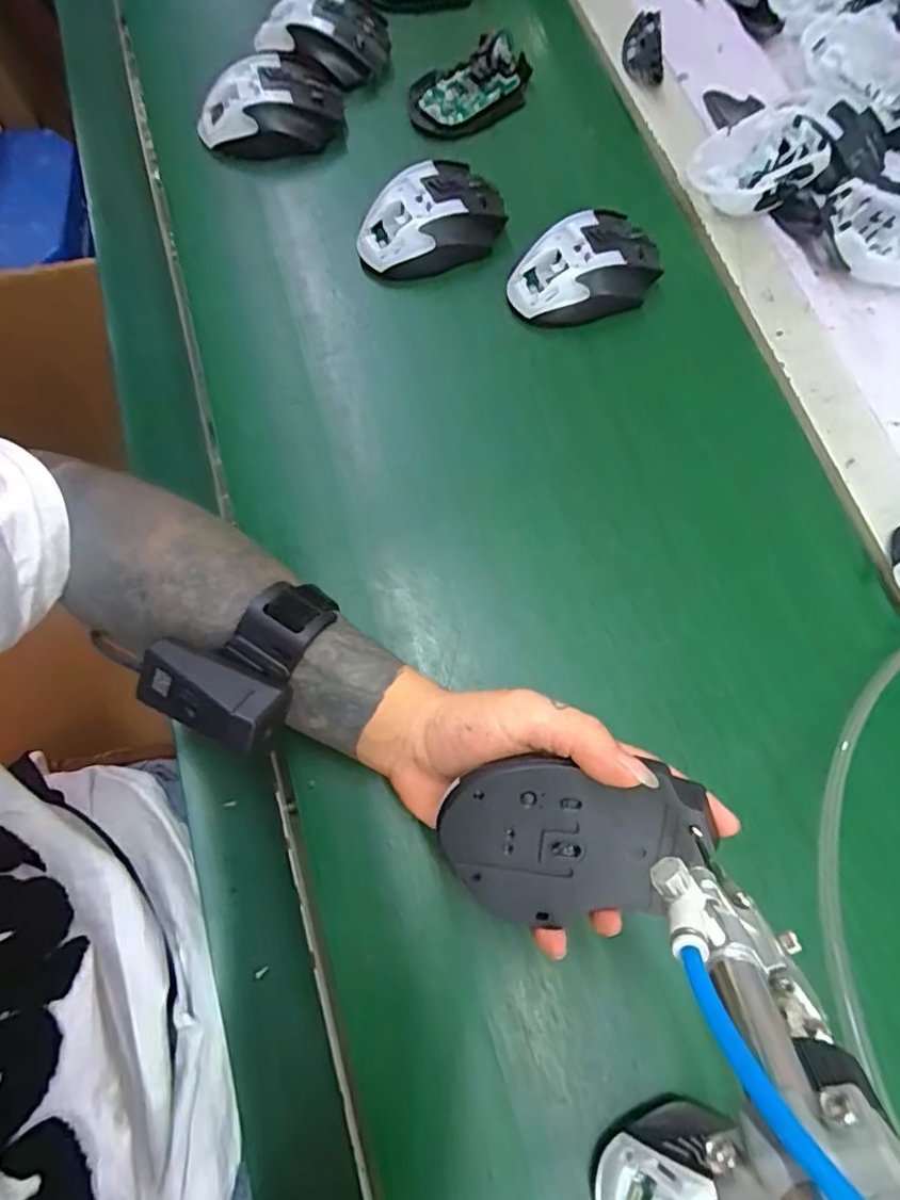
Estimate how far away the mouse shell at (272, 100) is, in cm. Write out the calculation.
Edge pixels: (197, 122), (346, 122)
True size ≈ 12.1 cm
Apparent size = 346 − 197 = 149 px
Focal length ≈ 600 px
Distance from the camera = focal length × true size / apparent size = 600 × 12.1 / 149 = 48.7 cm
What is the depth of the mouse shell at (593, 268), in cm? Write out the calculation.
Edge pixels: (511, 270), (663, 269)
True size ≈ 11.2 cm
Apparent size = √((663 − 511)² + (270 − 269)²) = 152 px
Distance from the camera = focal length × true size / apparent size = 600 × 11.2 / 152 = 44.2 cm
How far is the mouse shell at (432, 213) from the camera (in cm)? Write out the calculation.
Edge pixels: (361, 224), (506, 224)
True size ≈ 11.0 cm
Apparent size = 506 − 361 = 145 px
Distance from the camera = focal length × true size / apparent size = 600 × 11.0 / 145 = 45.5 cm
